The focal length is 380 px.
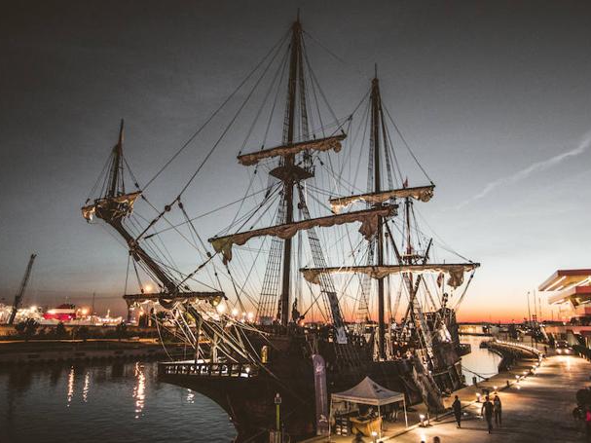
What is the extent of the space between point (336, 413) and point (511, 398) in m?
11.7

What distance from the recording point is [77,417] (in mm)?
27973

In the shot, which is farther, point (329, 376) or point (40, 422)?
point (40, 422)

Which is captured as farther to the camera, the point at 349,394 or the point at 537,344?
the point at 537,344

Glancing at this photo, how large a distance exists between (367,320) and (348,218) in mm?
11106

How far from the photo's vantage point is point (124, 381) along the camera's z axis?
43539mm

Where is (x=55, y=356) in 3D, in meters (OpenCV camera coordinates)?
(-32.94, 18.52, 52.21)

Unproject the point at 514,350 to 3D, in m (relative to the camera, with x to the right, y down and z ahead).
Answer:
(38.40, 22.69, 67.88)

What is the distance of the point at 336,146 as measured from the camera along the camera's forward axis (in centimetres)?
2469

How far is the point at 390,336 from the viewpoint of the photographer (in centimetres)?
3106

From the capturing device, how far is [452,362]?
114 ft

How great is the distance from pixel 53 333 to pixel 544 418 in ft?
249

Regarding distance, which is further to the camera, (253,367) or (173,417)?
(173,417)

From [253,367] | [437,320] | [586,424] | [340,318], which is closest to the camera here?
[586,424]

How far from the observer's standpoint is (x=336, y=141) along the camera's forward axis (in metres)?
24.6

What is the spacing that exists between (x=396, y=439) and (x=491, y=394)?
11795 millimetres

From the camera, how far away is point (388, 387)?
961 inches

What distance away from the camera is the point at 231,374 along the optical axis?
17.9m

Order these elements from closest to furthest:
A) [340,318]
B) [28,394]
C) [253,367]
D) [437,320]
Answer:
[253,367]
[340,318]
[28,394]
[437,320]

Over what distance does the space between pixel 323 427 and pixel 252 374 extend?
3892mm

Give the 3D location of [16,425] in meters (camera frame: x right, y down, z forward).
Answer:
(-18.39, 13.45, 25.05)

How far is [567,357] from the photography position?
47023 mm

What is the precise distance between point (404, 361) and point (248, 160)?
17.6 metres
